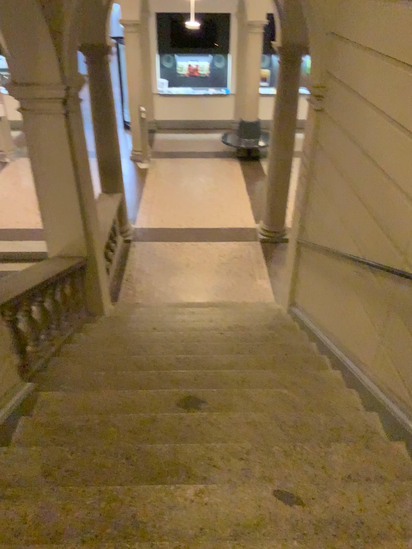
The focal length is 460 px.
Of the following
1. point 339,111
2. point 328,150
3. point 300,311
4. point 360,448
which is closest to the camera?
point 360,448

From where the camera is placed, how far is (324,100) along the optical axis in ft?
13.2

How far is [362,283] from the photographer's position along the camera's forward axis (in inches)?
123

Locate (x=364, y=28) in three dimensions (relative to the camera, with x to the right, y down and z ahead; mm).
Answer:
(1068, -1610, 3053)

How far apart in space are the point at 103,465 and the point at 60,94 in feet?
10.3

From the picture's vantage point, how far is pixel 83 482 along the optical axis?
2.18 meters

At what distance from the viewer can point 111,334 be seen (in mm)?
4586

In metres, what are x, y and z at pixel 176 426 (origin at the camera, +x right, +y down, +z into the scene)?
(-0.17, 0.93, 2.68)

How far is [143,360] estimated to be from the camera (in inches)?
153

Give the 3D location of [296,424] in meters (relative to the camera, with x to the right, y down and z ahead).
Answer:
(0.54, 0.93, 2.72)

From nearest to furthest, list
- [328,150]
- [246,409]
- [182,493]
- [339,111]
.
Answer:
[182,493], [246,409], [339,111], [328,150]

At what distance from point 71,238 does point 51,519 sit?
325 centimetres

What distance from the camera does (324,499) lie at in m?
2.06

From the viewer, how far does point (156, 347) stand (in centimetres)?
421

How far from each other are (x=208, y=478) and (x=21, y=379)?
1427 millimetres

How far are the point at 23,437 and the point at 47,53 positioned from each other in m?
3.01

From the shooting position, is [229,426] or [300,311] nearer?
[229,426]

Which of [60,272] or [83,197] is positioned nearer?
[60,272]

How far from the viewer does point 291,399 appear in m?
3.08

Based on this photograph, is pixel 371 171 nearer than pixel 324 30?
Yes

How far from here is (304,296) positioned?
473 cm

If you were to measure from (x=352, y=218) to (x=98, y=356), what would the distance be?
2.39 metres

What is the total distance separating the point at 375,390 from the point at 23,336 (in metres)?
2.44
